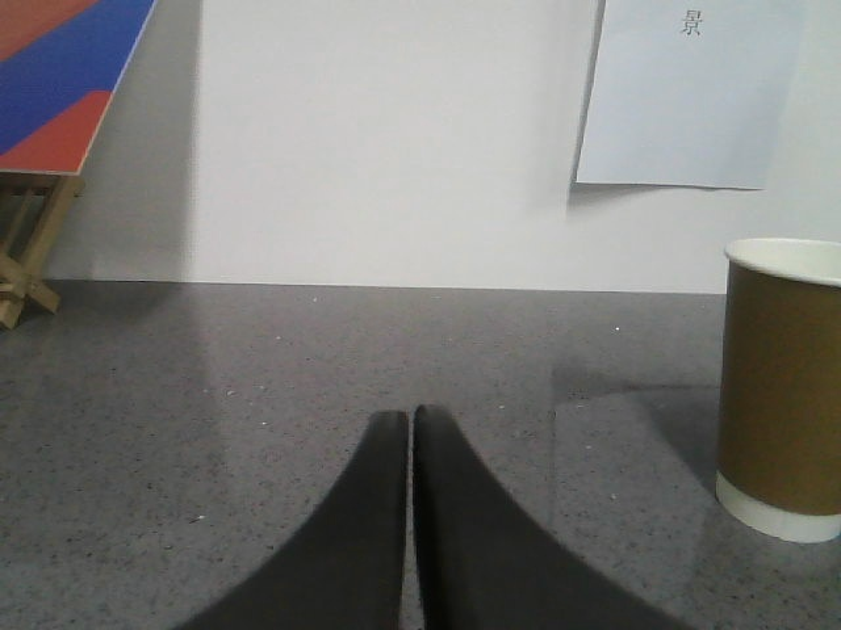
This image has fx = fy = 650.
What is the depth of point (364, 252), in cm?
69.6
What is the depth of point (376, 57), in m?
0.636
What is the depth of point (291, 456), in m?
0.368
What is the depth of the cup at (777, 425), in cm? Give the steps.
Physical span ~ 14.8 cm
Opposite edges: (777, 239), (777, 537)
Span in the image = 537 - 239 = 298 px
Depth = focal length * physical span / span in the image = 650 * 14.8 / 298 = 32.3 cm
